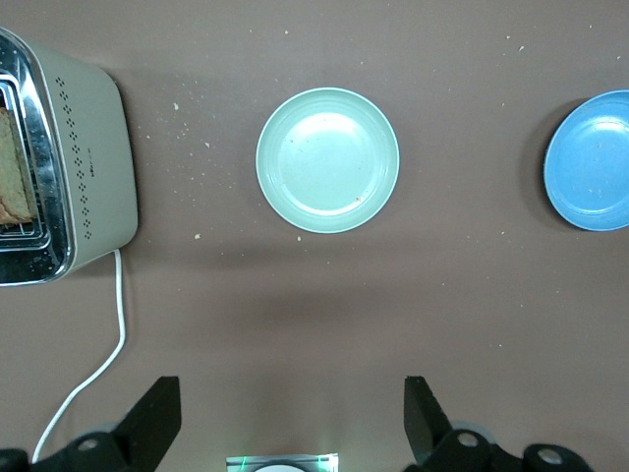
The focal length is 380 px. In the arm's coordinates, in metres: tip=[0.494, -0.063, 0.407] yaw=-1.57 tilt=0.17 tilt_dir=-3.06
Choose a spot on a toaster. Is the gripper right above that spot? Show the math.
Toaster: pixel (62, 103)
Spot straight below the gripper: (306, 212)
Offset right in the image ~ -0.239 m
Offset up in the image ~ 0.144 m
Image right, in the arm's axes = (cos(yaw), sin(yaw)) = (cos(-1.57), sin(-1.57)) = (0.001, -1.000)
Image up, in the arm's axes = (-sin(yaw), cos(yaw)) = (1.000, 0.001)
Move = offset right * image right + offset up * image up = -0.239 * (0.001, -1.000) + 0.144 * (1.000, 0.001) = (0.144, 0.239) m
Target = tip + move = (0.494, -0.063) + (0.144, 0.239) = (0.638, 0.176) m
Length of the move = sqrt(0.144**2 + 0.239**2) = 0.279 m
Lined up (within 0.02 m)? 0.279 >= 0.02, so no
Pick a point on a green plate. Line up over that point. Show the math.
Green plate: pixel (328, 152)
Spot straight below the gripper: (306, 212)
Offset right in the image ~ 0.035 m
Offset up in the image ~ 0.084 m
Image right, in the arm's axes = (cos(yaw), sin(yaw)) = (cos(-1.57), sin(-1.57)) = (0.001, -1.000)
Image up, in the arm's axes = (-sin(yaw), cos(yaw)) = (1.000, 0.001)
Move = offset right * image right + offset up * image up = 0.035 * (0.001, -1.000) + 0.084 * (1.000, 0.001) = (0.084, -0.035) m
Target = tip + move = (0.494, -0.063) + (0.084, -0.035) = (0.578, -0.098) m
Length of the move = sqrt(0.084**2 + (-0.035)**2) = 0.091 m
Lined up before moving (within 0.02 m)? 0.091 >= 0.02, so no
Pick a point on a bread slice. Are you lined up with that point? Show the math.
Bread slice: pixel (16, 211)
Spot straight below the gripper: (306, 212)
Offset right in the image ~ -0.273 m
Offset up in the image ~ 0.043 m
Image right, in the arm's axes = (cos(yaw), sin(yaw)) = (cos(-1.57), sin(-1.57)) = (0.001, -1.000)
Image up, in the arm's axes = (-sin(yaw), cos(yaw)) = (1.000, 0.001)
Move = offset right * image right + offset up * image up = -0.273 * (0.001, -1.000) + 0.043 * (1.000, 0.001) = (0.043, 0.273) m
Target = tip + move = (0.494, -0.063) + (0.043, 0.273) = (0.537, 0.210) m
Length of the move = sqrt(0.043**2 + 0.273**2) = 0.276 m
Lined up (within 0.02 m)? 0.276 >= 0.02, so no
